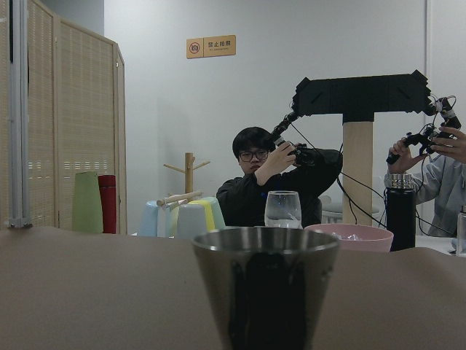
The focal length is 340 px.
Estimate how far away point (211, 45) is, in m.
2.596
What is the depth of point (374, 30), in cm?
232.1
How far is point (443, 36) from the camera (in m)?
2.206
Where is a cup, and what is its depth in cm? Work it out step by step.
Position in the image: (282, 213)
Edge pixels: (265, 209), (300, 209)
Span in the image = 300 - 265 = 35 px
Real span ~ 7.2 cm
Distance = focal length * real span / span in the image = 340 * 7.2 / 35 = 69.9 cm
